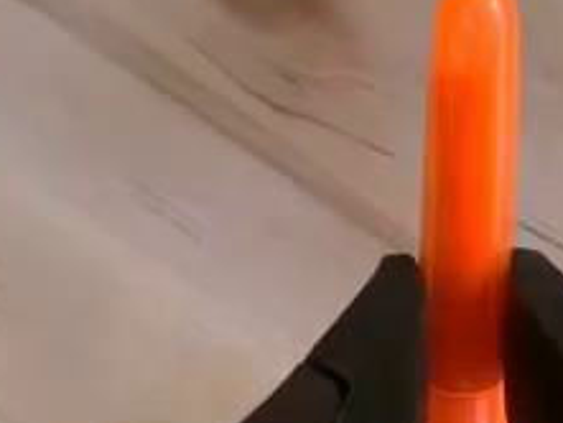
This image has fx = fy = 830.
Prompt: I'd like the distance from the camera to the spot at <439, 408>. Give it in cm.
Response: It's about 9.9 centimeters away.

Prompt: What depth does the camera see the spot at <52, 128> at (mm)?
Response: 168 millimeters.

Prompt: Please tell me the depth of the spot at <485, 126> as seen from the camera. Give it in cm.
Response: About 9.5 centimeters from the camera.

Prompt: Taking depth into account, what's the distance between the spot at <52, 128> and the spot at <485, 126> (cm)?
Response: About 10.0 centimeters.

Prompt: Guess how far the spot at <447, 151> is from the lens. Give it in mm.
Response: It's about 95 millimeters away.

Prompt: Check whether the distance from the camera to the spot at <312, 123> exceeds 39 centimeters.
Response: No

